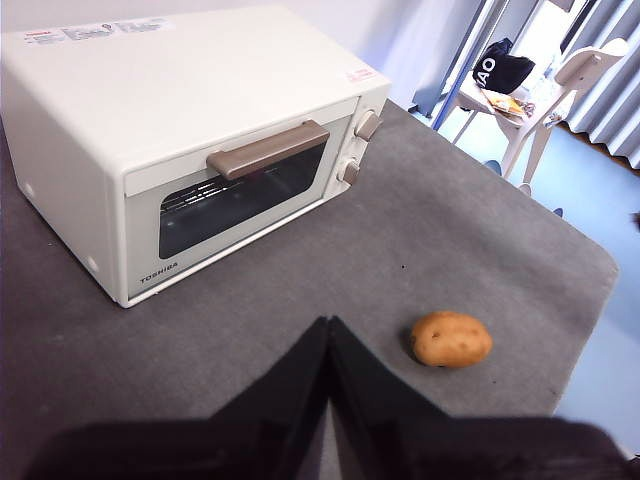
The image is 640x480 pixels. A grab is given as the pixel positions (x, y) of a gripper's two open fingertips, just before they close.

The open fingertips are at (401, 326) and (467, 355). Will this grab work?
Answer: No

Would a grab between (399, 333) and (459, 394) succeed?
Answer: No

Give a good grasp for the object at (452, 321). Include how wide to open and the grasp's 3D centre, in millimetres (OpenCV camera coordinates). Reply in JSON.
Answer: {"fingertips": [[422, 310], [465, 377]], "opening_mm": 90, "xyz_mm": [134, 118, 528]}

